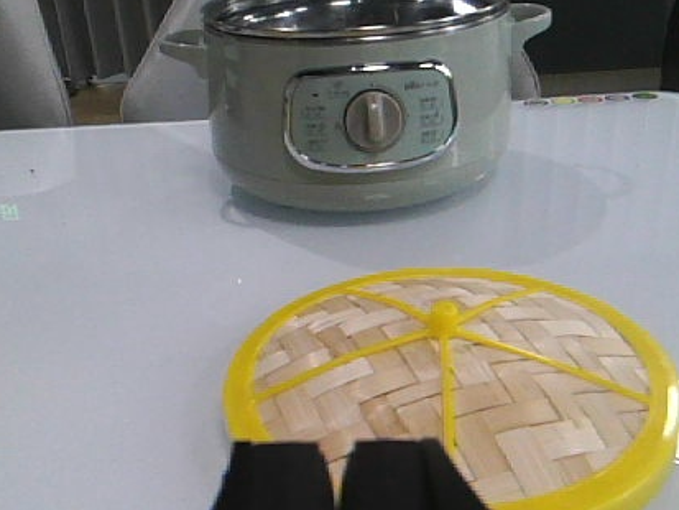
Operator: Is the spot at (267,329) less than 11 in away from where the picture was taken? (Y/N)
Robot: N
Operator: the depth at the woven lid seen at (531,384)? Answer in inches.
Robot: Approx. 14.4 in
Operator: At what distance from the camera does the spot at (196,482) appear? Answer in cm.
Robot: Approx. 36.9 cm
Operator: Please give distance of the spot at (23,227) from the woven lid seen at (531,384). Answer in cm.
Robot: Approx. 44.3 cm
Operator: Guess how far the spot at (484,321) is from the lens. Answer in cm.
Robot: Approx. 40.7 cm
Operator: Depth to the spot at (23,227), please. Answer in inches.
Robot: Approx. 25.3 in
